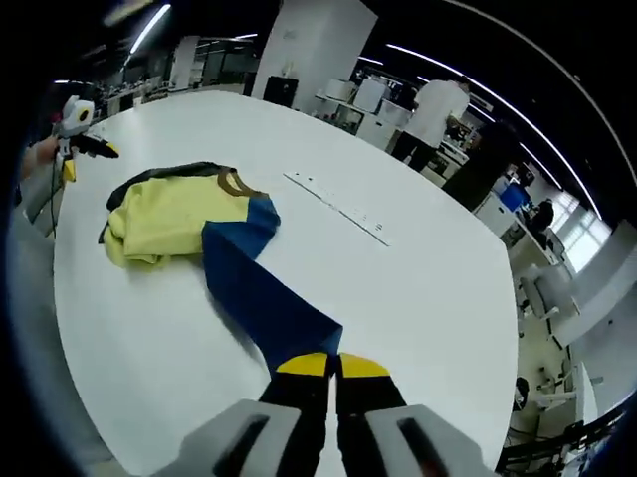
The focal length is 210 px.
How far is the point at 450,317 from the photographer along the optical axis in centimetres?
32.8

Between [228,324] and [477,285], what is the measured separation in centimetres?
52.8

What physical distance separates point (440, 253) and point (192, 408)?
1.765 feet

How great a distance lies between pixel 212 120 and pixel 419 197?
84.1cm

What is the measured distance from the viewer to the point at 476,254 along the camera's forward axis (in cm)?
52.6

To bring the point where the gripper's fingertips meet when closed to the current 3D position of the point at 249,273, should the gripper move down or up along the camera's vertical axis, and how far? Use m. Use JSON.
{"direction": "up", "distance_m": 0.039}

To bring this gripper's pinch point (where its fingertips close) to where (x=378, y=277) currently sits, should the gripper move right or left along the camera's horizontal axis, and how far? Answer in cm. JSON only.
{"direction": "right", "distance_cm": 7.0}

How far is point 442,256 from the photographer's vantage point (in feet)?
1.46

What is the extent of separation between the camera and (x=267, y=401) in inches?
2.41

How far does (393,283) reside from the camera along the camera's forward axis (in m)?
0.34

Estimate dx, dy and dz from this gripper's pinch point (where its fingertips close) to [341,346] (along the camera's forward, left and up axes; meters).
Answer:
(0.114, -0.004, -0.060)

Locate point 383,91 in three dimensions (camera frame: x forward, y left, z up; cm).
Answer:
(170.5, -58.6, 174.1)

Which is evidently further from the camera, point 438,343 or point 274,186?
point 274,186

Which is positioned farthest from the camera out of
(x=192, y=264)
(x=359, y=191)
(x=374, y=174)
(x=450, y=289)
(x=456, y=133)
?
(x=456, y=133)

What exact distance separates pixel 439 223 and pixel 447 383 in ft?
1.51

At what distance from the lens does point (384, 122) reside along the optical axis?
72.24 inches

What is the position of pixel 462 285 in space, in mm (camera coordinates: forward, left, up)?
(401, -300, -73)

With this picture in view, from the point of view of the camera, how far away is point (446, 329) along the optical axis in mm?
306

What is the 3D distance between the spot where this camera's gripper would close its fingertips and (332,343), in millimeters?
15

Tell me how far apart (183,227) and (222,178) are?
171 millimetres

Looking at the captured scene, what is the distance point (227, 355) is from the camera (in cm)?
19.0

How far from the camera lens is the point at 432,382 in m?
0.23

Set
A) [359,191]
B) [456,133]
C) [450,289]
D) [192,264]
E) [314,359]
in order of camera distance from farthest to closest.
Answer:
1. [456,133]
2. [359,191]
3. [450,289]
4. [192,264]
5. [314,359]

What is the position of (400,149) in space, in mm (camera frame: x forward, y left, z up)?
(1764, -689, 1005)

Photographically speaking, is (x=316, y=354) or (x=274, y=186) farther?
(x=274, y=186)

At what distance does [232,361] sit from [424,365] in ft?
0.84

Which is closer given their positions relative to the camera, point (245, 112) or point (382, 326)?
point (382, 326)
